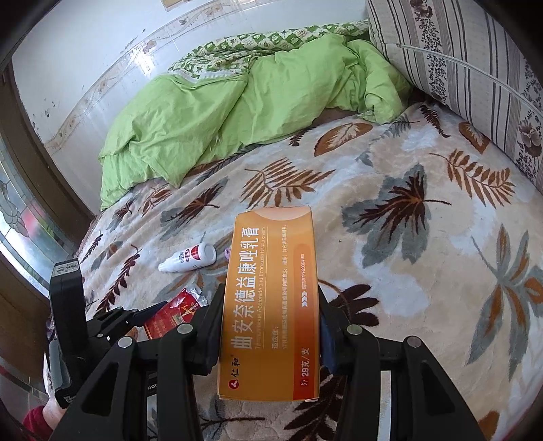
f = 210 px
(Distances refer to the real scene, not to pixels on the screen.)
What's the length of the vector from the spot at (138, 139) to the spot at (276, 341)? 635mm
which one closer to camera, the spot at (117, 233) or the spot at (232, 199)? the spot at (232, 199)
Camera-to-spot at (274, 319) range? 89mm
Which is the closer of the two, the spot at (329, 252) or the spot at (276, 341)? the spot at (276, 341)
